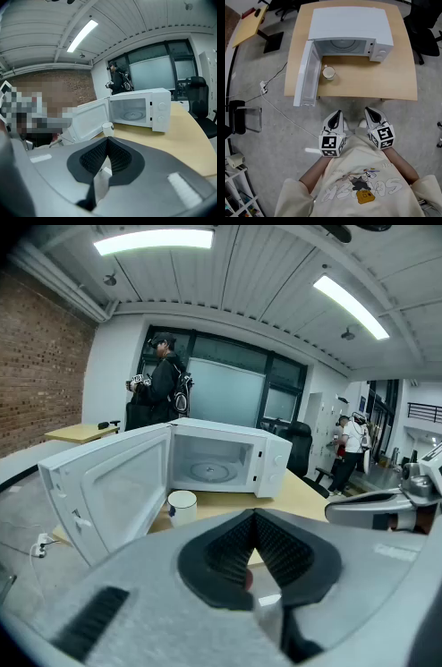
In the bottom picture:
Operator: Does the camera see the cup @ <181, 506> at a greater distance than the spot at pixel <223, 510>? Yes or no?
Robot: no
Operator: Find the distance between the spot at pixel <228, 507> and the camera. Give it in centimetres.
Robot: About 45.1 centimetres from the camera.
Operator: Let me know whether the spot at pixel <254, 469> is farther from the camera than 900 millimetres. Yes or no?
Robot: no
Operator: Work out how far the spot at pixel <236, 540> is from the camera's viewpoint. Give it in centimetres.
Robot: 8.0 centimetres.
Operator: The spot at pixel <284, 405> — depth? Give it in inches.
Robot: Around 105.6 inches.
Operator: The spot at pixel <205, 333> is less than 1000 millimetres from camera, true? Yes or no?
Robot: no
